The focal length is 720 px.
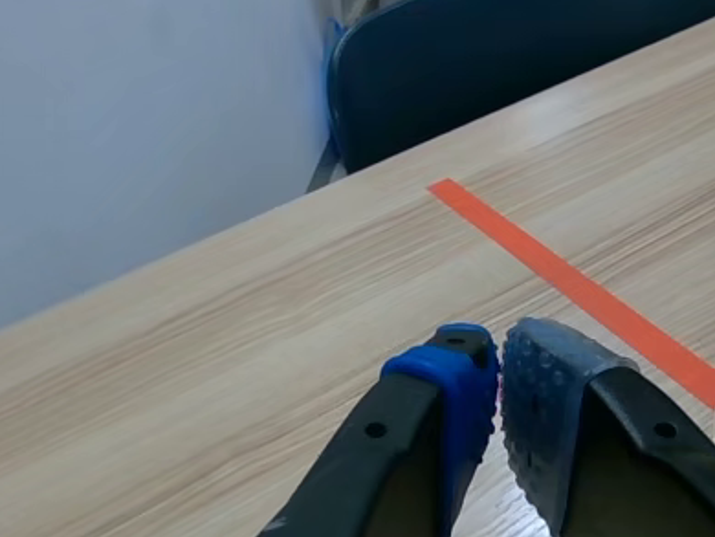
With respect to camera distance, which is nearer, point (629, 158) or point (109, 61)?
point (629, 158)

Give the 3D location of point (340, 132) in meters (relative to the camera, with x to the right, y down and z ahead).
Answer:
(-0.013, -0.111, 0.612)

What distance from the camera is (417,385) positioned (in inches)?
3.99

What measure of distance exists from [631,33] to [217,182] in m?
0.879

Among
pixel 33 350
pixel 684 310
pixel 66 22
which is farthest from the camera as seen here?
pixel 66 22

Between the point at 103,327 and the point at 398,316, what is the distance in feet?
0.649

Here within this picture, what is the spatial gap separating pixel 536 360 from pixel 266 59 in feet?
5.223

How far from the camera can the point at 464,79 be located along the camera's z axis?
0.640 m

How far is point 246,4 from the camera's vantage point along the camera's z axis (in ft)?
5.153

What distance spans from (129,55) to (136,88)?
0.163 feet

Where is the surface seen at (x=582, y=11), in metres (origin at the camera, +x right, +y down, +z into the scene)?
(0.208, -0.238, 0.664)

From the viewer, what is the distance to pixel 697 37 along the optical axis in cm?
62.8

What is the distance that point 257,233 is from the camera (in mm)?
532

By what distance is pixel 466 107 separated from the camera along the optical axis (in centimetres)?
63.9

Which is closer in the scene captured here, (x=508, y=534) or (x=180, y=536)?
(x=508, y=534)

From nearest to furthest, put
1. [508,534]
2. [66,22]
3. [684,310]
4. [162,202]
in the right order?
[508,534], [684,310], [66,22], [162,202]

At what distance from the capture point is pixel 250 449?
364mm

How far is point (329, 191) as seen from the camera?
0.556m

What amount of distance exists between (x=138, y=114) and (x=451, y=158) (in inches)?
30.45

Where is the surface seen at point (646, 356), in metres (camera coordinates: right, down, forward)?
(0.145, 0.044, 0.347)

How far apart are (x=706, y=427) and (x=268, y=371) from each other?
0.761ft

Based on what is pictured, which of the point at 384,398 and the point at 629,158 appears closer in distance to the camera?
the point at 384,398

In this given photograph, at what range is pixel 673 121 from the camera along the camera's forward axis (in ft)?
1.713
